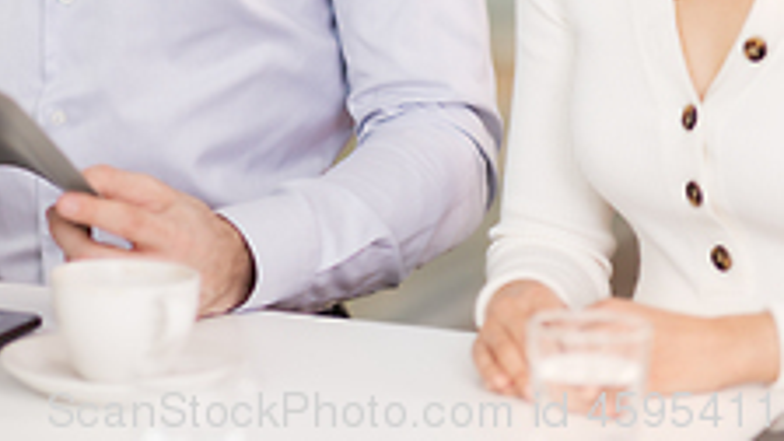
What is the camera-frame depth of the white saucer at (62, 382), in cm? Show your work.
Edges: (0, 361), (242, 364)
Physical size across the line of sight ≈ 15.1 cm
Apparent size = √((242 − 0)² + (364 − 361)²) = 242 px
Focal length ≈ 3820 px
Depth = focal length × physical size ÷ apparent size = 3820 × 15.1 ÷ 242 = 238.4 cm
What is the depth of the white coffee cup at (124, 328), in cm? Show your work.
Edges: (51, 299), (199, 299)
Physical size across the line of sight ≈ 9.0 cm
Apparent size = 199 − 51 = 148 px
Depth = focal length × physical size ÷ apparent size = 3820 × 9.0 ÷ 148 = 232.3 cm
